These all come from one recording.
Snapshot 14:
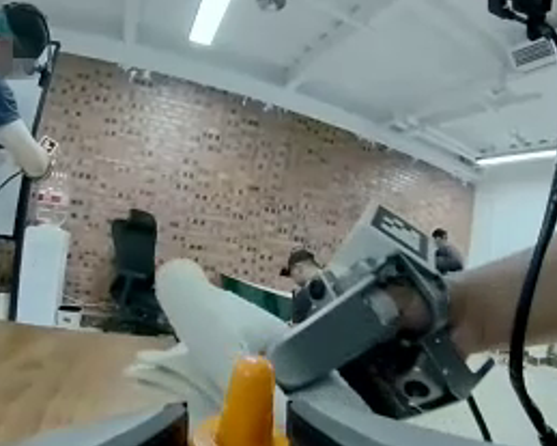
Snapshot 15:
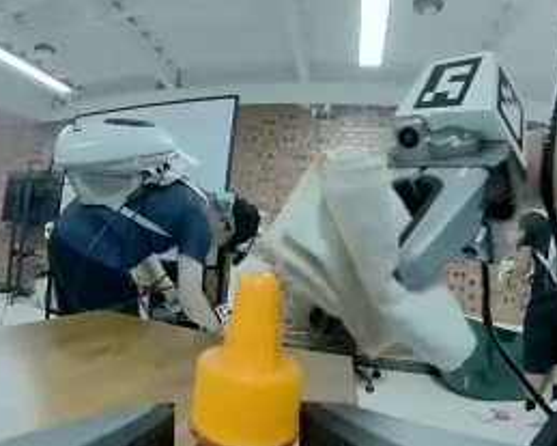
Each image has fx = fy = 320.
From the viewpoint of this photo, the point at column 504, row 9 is two hundred fourteen centimetres away.
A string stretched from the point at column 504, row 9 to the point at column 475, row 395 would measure three hundred two centimetres.
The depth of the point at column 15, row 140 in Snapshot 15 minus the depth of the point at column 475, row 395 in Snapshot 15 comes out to one hundred seventy-one centimetres.
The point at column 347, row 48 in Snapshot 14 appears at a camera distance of three hundred centimetres.
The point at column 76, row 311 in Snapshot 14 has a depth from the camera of two hundred twenty-six centimetres.
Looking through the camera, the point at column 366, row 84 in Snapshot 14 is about three hundred fifty-nine centimetres away.
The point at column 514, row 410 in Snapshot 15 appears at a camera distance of one hundred ninety-four centimetres.
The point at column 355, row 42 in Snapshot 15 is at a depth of two hundred eighty-eight centimetres.
